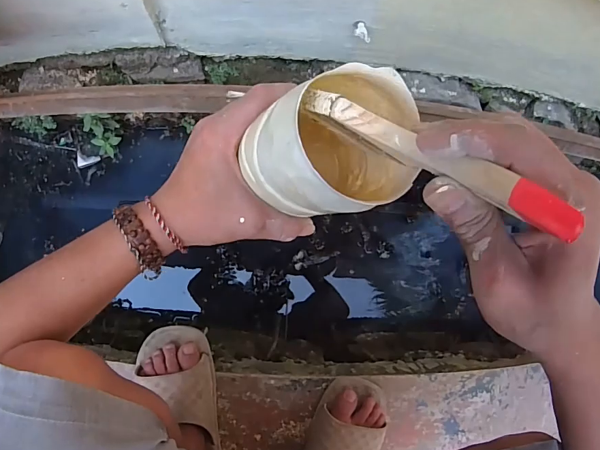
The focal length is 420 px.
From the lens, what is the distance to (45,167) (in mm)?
839

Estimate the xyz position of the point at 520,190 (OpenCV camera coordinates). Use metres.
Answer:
(0.079, -0.012, 0.134)

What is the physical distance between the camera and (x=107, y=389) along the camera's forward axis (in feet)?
0.694

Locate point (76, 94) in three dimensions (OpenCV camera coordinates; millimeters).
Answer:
(-301, -187, 502)

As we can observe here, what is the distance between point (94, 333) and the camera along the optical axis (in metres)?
0.715

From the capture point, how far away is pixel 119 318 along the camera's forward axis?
2.475 feet

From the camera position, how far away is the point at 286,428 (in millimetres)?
552

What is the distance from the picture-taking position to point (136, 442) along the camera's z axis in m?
0.197

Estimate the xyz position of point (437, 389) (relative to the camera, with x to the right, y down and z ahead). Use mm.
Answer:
(221, 244, 584)

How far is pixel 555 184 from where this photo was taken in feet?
0.447

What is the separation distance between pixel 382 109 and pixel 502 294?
5.81 inches

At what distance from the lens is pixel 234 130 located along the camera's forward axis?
0.268 m

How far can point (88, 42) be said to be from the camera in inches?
22.95
